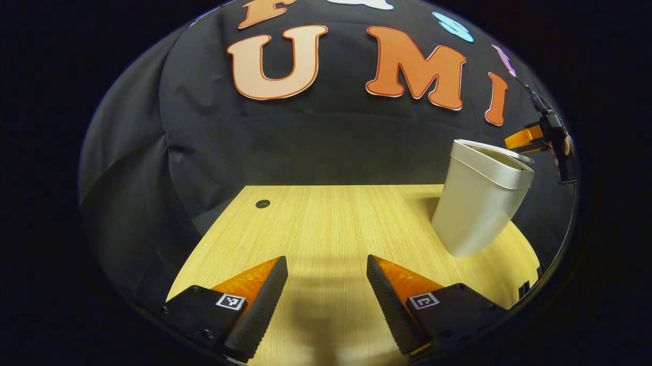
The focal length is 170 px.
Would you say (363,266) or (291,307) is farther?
(363,266)

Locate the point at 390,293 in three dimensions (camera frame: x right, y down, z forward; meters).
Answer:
(0.039, 0.075, 0.074)

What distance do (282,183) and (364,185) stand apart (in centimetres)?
25.3

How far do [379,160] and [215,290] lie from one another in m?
0.474

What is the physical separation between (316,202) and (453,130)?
464mm

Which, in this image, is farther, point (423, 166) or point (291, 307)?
point (423, 166)

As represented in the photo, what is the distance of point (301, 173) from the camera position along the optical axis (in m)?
0.484

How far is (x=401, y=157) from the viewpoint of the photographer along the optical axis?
452 millimetres

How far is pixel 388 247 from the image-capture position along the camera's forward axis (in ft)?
1.016

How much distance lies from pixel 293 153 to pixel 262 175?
0.130 metres

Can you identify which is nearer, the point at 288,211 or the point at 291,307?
the point at 291,307

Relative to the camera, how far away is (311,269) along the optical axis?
0.823 feet

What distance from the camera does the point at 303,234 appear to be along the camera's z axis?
0.331 meters

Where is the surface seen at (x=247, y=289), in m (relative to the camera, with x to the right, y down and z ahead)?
(-0.050, 0.075, 0.075)

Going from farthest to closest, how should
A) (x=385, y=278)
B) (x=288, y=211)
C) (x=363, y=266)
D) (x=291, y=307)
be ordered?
(x=288, y=211)
(x=363, y=266)
(x=291, y=307)
(x=385, y=278)

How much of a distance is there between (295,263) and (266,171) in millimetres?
318

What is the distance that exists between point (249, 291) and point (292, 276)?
0.638ft

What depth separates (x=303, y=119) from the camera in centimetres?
38.7

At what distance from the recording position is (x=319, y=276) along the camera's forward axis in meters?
0.238

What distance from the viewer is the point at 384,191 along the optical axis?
496mm

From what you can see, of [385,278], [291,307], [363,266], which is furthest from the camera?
[363,266]

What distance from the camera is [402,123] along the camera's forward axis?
0.383m

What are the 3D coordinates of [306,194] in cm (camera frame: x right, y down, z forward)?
(-5.5, 3.6, 47.5)
